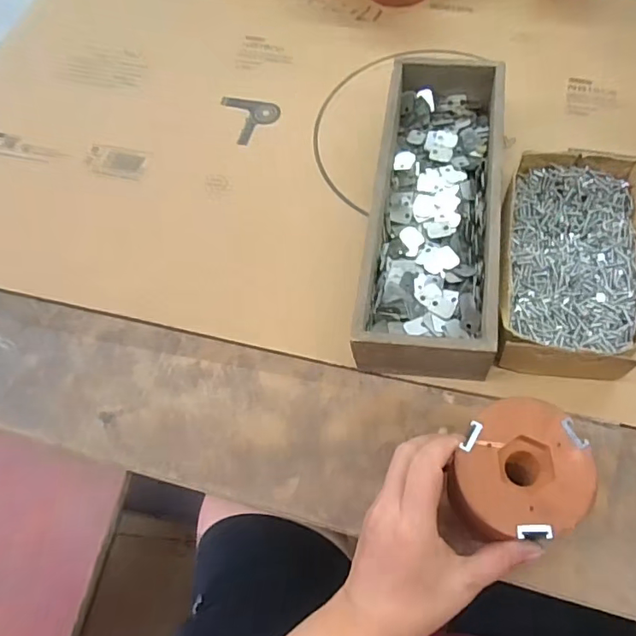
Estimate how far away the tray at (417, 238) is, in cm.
43.6
